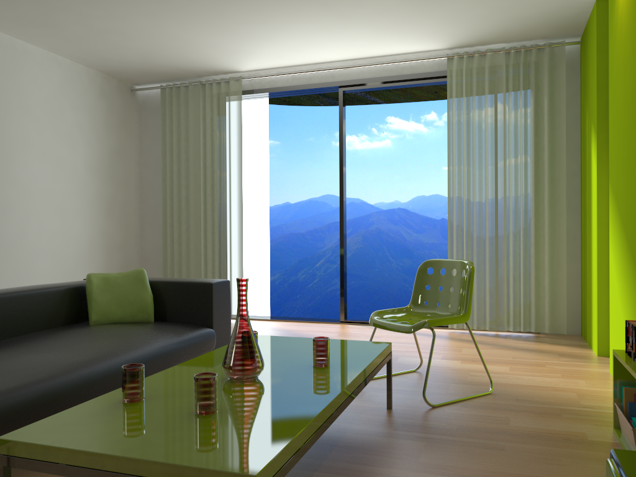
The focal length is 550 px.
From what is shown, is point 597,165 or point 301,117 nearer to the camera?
point 597,165

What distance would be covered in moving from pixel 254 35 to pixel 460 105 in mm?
1985

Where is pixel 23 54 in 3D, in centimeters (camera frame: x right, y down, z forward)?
(-259, -162, 485)

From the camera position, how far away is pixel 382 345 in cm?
282

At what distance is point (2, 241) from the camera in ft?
15.2

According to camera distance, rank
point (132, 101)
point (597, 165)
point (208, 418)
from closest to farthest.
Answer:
point (208, 418), point (597, 165), point (132, 101)

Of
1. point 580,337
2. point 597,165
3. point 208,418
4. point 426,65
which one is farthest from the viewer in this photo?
point 426,65

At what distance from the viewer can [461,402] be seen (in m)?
2.99

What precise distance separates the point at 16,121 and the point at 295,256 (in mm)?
7491

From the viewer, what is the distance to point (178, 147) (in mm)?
6106

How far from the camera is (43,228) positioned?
16.6 ft

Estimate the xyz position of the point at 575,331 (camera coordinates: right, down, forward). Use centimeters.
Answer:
(231, 83, 494)

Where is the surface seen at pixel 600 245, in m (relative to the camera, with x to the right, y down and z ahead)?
(2.08, 0.05, 4.07)

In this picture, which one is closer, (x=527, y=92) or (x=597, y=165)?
(x=597, y=165)

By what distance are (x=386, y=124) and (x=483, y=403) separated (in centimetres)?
933

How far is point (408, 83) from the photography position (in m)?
5.43

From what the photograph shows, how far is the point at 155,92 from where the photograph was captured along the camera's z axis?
6.32 meters

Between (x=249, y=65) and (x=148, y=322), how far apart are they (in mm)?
3141

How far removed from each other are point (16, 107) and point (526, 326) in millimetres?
4892

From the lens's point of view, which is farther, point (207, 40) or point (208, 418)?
point (207, 40)

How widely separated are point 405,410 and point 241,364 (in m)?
1.13

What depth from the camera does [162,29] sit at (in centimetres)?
459

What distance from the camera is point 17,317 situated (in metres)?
2.98
